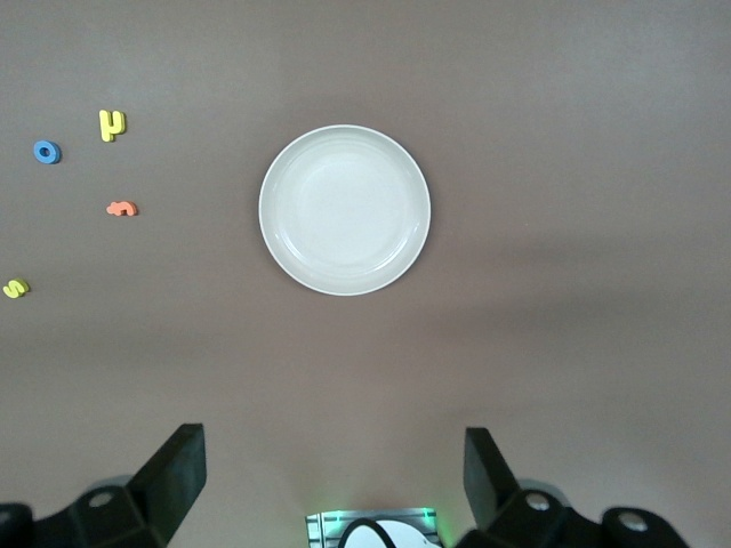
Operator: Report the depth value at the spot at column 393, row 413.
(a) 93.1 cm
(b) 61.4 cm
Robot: (b) 61.4 cm
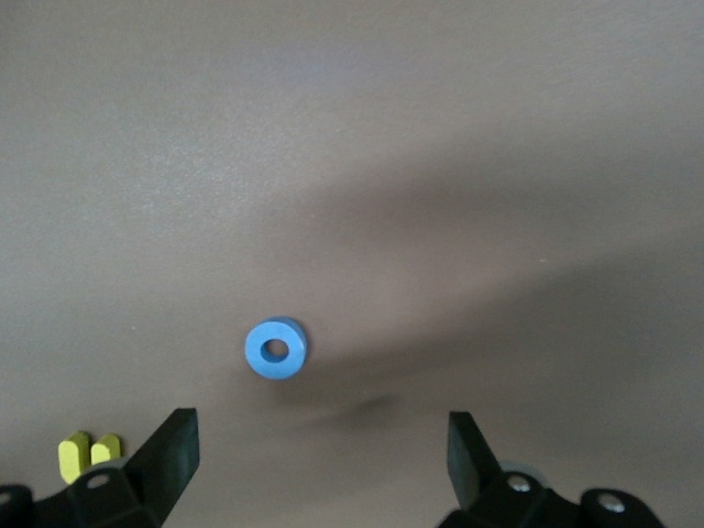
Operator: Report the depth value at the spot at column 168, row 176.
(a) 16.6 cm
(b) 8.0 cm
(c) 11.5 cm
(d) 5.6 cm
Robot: (a) 16.6 cm
